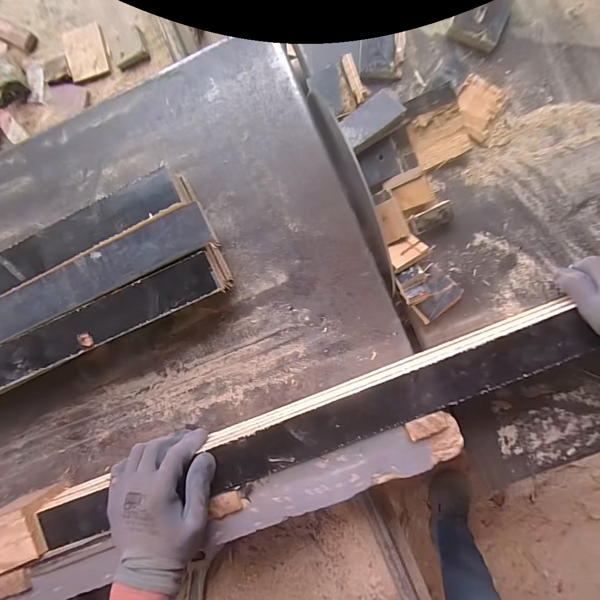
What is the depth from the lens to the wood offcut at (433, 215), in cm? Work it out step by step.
Opposite edges: (410, 227), (452, 209)
Real size parallel to the image plane ≈ 5.5 cm
Apparent size = √((452 − 410)² + (227 − 209)²) = 46 px
Focal length ≈ 330 px
Distance from the camera = focal length × real size ÷ apparent size = 330 × 5.5 ÷ 46 = 39.5 cm
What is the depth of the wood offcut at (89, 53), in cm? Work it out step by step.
Opposite edges: (77, 27), (93, 80)
Real size parallel to the image plane ≈ 8.6 cm
Apparent size = √((93 − 77)² + (80 − 27)²) = 55 px
Distance from the camera = focal length × real size ÷ apparent size = 330 × 8.6 ÷ 55 = 51.6 cm
